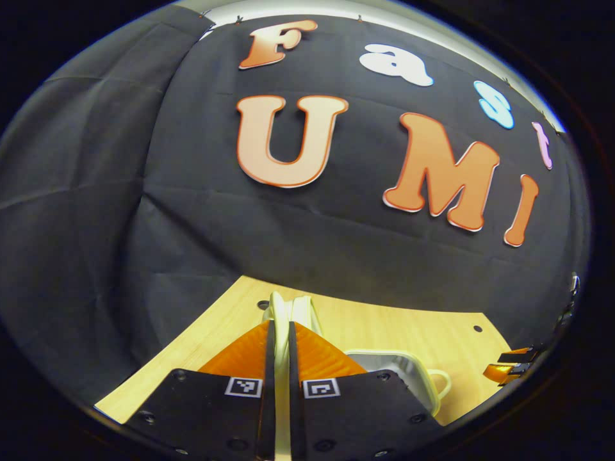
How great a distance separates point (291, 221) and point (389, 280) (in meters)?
0.403

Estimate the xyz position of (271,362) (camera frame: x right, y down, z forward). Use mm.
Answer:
(-16, 76, 81)

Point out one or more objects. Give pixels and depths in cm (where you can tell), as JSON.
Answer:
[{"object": "suitcase lid", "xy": [280, 307]}, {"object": "worktop", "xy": [386, 327], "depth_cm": 56.9}]

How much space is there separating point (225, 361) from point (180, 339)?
0.425 m

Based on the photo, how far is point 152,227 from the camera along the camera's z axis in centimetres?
55.4

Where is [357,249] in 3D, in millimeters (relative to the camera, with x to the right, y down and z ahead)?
(157, 66, 622)

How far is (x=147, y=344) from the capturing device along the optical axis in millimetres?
508

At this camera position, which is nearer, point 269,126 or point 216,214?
point 269,126

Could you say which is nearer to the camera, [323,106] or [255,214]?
[323,106]

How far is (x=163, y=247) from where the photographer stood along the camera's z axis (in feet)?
1.913

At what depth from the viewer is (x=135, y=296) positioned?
503mm

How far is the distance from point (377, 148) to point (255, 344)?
22.55 inches

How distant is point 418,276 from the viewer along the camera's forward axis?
621 millimetres

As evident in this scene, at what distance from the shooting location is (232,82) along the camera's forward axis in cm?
47.7

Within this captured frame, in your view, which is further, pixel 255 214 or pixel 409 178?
pixel 255 214

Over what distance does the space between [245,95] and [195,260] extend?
67.8 centimetres

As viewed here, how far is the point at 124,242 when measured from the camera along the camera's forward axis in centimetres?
45.9

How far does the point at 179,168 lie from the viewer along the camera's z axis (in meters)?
0.557
